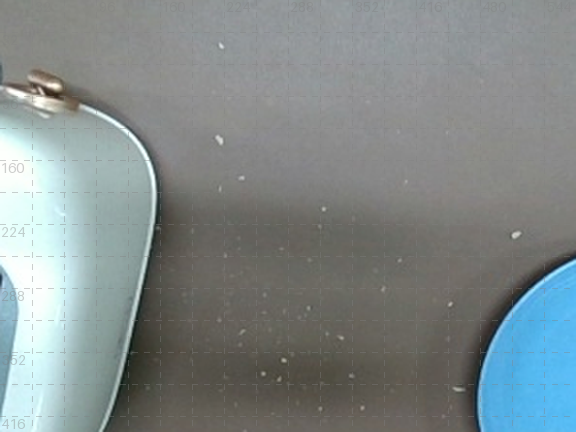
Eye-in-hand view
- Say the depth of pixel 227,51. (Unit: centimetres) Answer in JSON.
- {"result_cm": 46.8}
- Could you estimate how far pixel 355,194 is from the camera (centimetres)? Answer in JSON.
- {"result_cm": 47.9}
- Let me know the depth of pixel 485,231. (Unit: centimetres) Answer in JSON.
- {"result_cm": 48.0}
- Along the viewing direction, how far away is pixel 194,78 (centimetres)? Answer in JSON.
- {"result_cm": 47.0}
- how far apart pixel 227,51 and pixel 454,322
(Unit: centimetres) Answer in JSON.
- {"result_cm": 22.3}
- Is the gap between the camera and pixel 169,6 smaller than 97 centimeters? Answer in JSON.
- {"result": true}
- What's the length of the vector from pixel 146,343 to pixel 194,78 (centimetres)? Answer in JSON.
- {"result_cm": 17.2}
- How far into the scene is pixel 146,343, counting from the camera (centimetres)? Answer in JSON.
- {"result_cm": 49.5}
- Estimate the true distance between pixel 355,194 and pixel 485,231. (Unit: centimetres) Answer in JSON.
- {"result_cm": 8.7}
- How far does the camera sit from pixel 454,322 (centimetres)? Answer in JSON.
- {"result_cm": 48.9}
